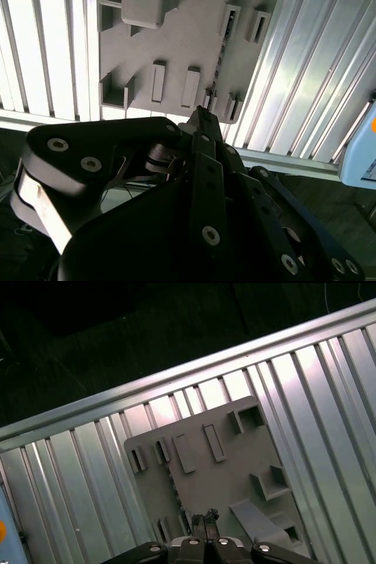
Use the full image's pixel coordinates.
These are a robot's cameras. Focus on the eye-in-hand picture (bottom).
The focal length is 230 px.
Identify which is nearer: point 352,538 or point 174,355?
point 352,538

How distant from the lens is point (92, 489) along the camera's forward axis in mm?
346

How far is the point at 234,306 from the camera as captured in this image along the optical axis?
1.173m

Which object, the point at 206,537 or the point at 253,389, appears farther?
the point at 253,389

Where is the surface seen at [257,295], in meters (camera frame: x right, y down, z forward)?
(0.364, -0.682, 1.190)

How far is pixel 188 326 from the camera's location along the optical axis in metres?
1.162

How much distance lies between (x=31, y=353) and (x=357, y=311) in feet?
4.353

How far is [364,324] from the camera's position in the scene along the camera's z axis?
359mm

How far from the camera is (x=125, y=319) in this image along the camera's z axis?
1163 mm

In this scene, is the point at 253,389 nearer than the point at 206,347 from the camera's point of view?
Yes

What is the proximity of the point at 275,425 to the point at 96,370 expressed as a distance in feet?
3.355

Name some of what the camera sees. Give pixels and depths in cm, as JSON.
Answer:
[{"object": "matte grey slotted tray", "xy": [235, 458], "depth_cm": 34.2}, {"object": "ribbed aluminium counter", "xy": [76, 476], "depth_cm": 34.6}]

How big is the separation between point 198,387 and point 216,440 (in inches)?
3.37

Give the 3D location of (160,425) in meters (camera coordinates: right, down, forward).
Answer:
(-0.040, -0.003, 0.350)

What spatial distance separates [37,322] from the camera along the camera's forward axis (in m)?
1.158

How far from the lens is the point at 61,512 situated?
34.3 cm

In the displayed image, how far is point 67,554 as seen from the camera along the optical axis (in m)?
0.341

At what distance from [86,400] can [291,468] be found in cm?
32.7
